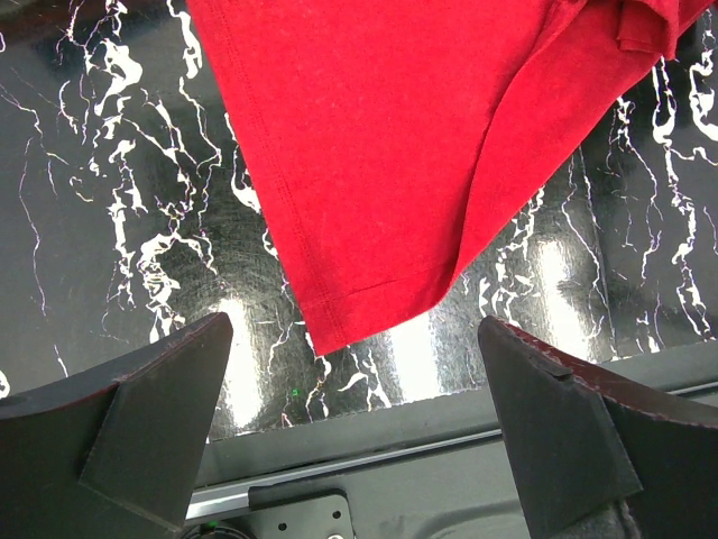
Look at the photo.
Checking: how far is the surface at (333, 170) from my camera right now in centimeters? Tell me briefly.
Somewhere near 33.6 centimetres.

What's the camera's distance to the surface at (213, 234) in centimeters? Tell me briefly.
I'd say 32.8 centimetres.

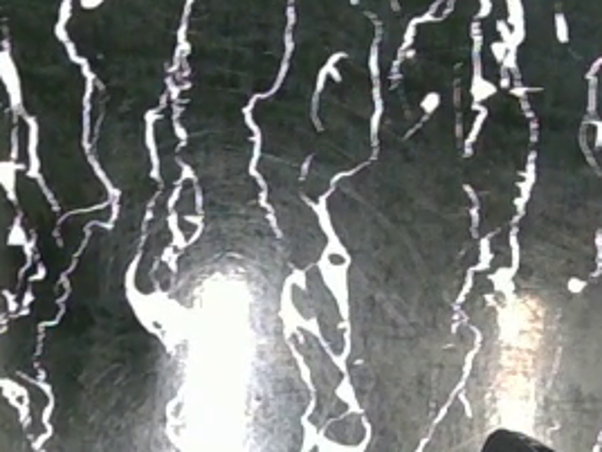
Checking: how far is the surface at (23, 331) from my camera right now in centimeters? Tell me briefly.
Somewhere near 28.0 centimetres.

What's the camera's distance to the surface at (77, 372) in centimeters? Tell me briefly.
I'd say 28.5 centimetres.

